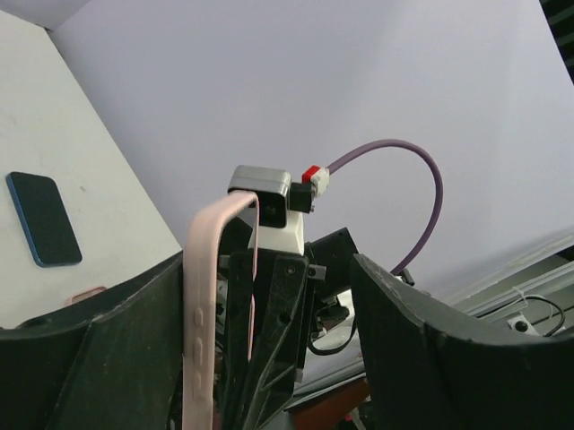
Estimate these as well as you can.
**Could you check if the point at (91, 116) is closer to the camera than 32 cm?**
No.

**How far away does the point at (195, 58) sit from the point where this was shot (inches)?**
30.6 in.

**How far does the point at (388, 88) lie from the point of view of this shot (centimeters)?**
76.4 cm.

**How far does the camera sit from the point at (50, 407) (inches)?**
2.4 in.

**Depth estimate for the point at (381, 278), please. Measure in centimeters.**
11.1 cm.

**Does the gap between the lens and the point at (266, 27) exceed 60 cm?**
Yes.

